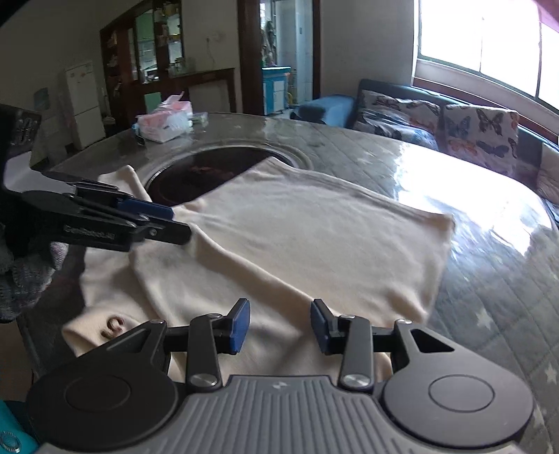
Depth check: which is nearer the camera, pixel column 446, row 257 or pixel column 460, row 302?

pixel column 460, row 302

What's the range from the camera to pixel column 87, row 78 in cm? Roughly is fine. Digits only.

252

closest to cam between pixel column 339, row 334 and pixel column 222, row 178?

pixel column 339, row 334

